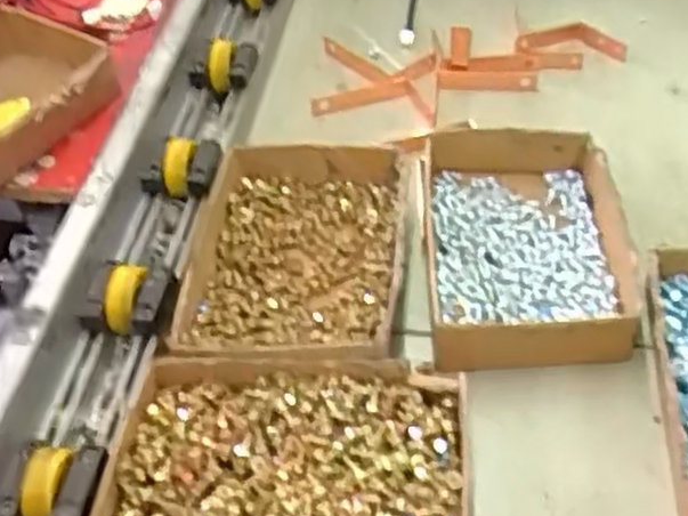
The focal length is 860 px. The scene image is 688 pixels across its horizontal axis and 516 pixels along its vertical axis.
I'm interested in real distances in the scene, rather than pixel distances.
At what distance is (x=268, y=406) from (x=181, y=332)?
3.58 inches

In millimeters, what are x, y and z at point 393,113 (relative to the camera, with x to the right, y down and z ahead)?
(48, -139, 833)

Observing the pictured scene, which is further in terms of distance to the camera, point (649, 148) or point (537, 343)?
point (649, 148)

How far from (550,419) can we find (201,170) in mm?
340

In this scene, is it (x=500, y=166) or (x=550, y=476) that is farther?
(x=500, y=166)

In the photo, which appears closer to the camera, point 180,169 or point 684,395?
point 684,395

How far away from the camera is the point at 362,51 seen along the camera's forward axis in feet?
2.952

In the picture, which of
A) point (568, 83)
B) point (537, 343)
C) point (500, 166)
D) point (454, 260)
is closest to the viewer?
point (537, 343)

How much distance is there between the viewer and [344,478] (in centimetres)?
51.9

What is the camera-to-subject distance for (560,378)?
0.611m

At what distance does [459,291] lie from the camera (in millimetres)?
644

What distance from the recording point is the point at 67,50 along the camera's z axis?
0.789 metres

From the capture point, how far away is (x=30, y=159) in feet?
2.287

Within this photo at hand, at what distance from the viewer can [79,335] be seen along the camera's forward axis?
61.8cm

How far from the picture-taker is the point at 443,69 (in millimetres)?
864

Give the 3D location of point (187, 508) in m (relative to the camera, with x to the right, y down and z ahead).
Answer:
(-0.092, 0.149, 0.519)

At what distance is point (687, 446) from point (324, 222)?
33.1 cm

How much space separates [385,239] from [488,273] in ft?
0.282

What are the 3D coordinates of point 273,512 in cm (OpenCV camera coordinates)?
(-4.2, 15.0, 51.3)

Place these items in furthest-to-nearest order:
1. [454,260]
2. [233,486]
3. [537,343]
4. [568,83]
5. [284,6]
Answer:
[284,6], [568,83], [454,260], [537,343], [233,486]

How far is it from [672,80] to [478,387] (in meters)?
0.398

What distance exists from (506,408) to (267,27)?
520mm

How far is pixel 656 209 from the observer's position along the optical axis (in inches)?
28.63
